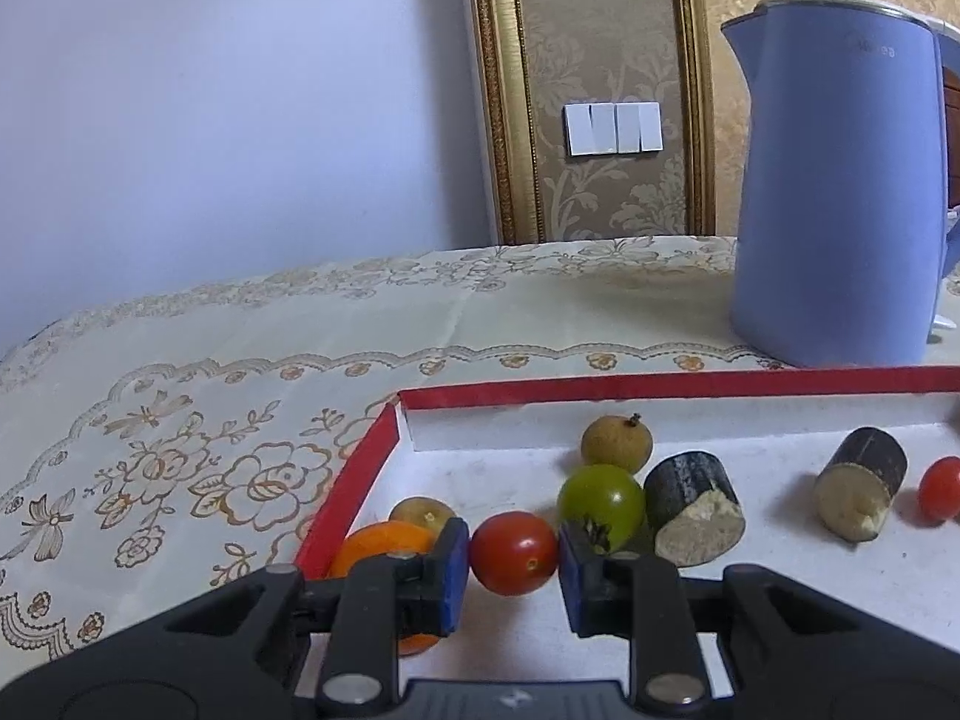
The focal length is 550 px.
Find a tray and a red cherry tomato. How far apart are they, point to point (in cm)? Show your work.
Tray: pixel (477, 441), depth ≈ 25.9 cm
Red cherry tomato: pixel (514, 547), depth ≈ 13.5 cm
Offset in the image plane ≈ 2.4 cm
Depth offset = 25.9 - 13.5 = 12.4 cm
Distance = √(offset in the image plane² + depth offset²) = √(2.4² + 12.4²) = 12.6 cm
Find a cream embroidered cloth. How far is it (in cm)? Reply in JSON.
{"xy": [160, 448], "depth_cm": 29.6}
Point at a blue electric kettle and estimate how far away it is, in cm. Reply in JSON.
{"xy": [847, 254], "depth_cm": 26.7}
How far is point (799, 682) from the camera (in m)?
0.057
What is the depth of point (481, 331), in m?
0.386
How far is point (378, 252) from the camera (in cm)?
96.0
